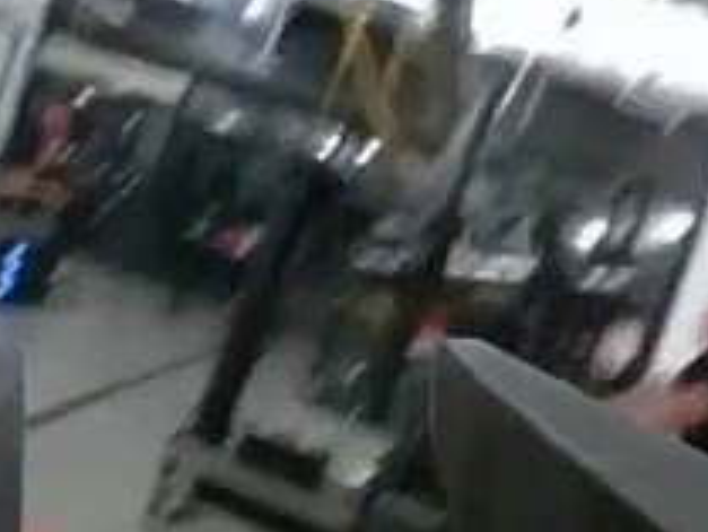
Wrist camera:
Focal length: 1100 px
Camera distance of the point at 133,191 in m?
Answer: Looks like 5.78 m.
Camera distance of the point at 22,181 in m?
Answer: Looks like 5.59 m.
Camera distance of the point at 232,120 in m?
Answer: Looks like 5.87 m.
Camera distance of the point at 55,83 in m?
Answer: Looks like 5.57 m.
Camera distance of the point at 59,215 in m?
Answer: Looks like 5.68 m.
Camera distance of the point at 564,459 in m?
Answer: Looks like 0.09 m.
